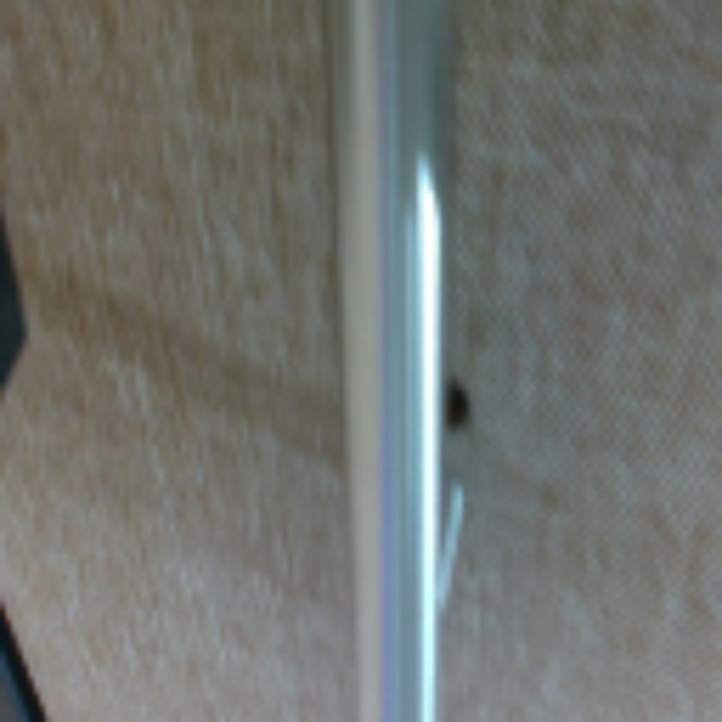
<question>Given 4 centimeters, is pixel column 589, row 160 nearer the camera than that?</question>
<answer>no</answer>
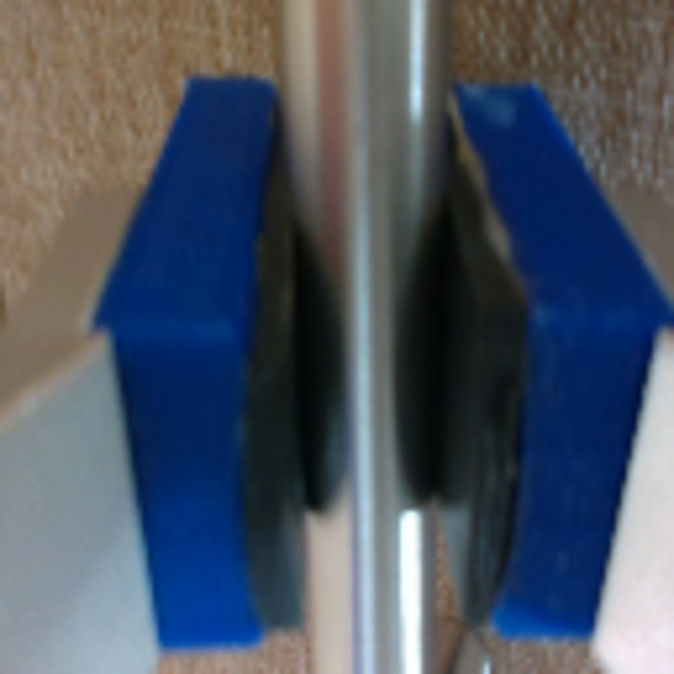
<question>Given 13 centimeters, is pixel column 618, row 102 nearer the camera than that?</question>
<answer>no</answer>
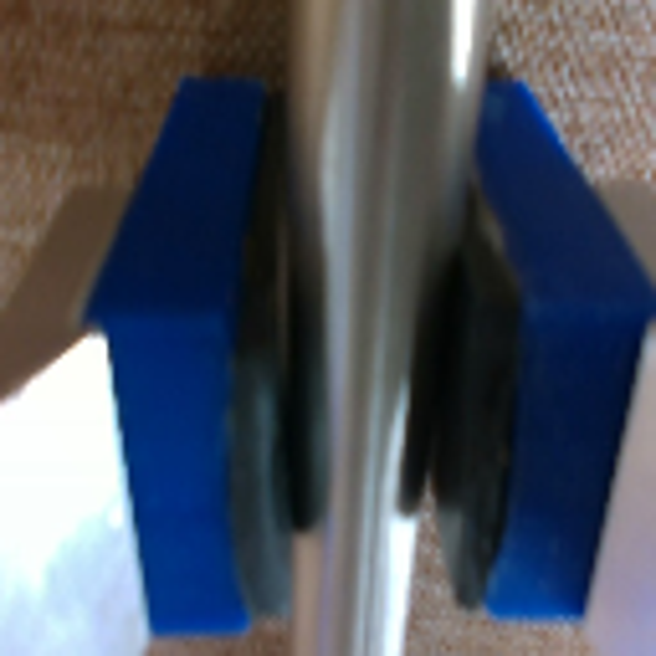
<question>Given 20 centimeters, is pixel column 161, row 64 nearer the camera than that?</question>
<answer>yes</answer>
